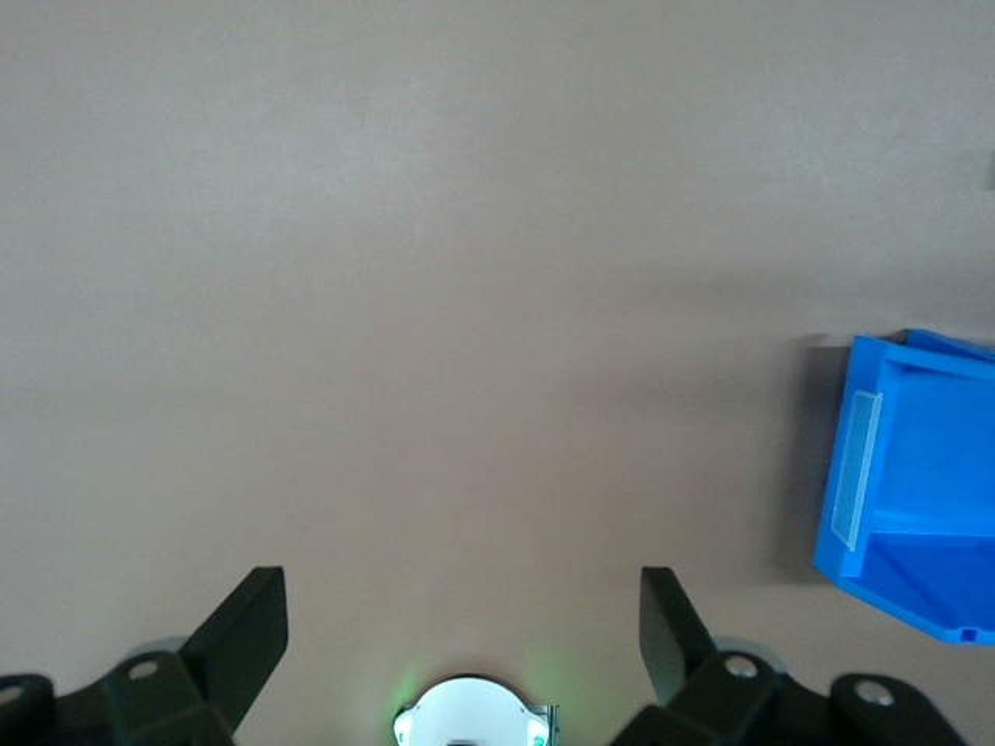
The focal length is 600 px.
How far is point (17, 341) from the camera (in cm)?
63.9
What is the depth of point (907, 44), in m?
0.51
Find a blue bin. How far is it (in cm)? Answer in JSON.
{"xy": [907, 529], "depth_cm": 62.6}
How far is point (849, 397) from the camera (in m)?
0.57
